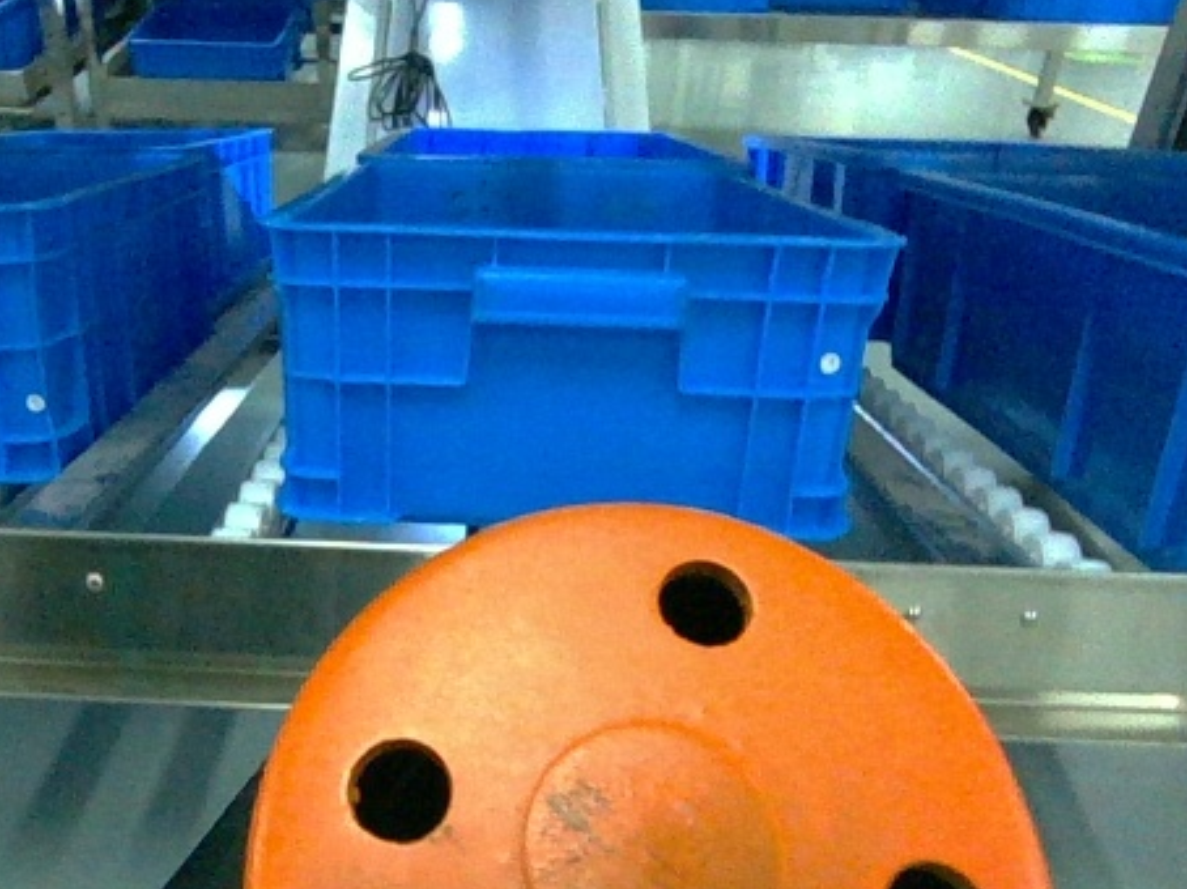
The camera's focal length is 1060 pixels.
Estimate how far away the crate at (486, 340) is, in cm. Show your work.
Real size: about 29.2 cm
Endpoints: (284, 333), (862, 354)
Apparent size = sqrt((862 - 284)^2 + (354 - 333)^2) = 578 px
Distance = focal length * real size / apparent size = 1060 * 29.2 / 578 = 53.6 cm
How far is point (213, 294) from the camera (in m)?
1.04
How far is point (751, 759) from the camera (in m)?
0.07
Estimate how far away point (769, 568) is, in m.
0.08
